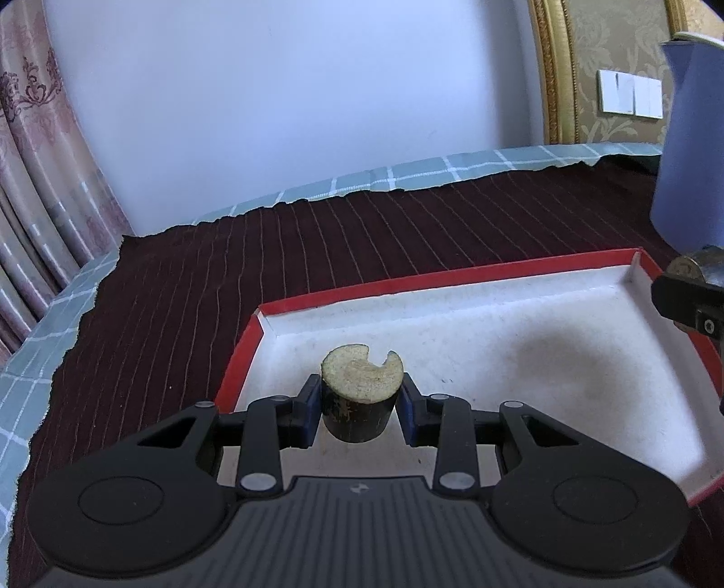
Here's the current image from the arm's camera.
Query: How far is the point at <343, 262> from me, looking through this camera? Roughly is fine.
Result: Measured from the camera, the point at <343, 262> is 34 cm away.
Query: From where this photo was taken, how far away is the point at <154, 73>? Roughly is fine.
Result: The estimated depth of the point at <154, 73> from the camera is 61 cm.
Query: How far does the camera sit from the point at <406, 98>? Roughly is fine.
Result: The range from the camera to the point at <406, 98> is 64 cm.
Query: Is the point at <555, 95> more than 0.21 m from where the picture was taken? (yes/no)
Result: Yes.
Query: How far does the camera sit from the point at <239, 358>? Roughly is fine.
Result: In camera coordinates, the point at <239, 358> has a depth of 23 cm.
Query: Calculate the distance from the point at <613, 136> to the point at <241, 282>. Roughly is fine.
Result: Measured in 3D, the distance from the point at <613, 136> to the point at <241, 282> is 76 cm.
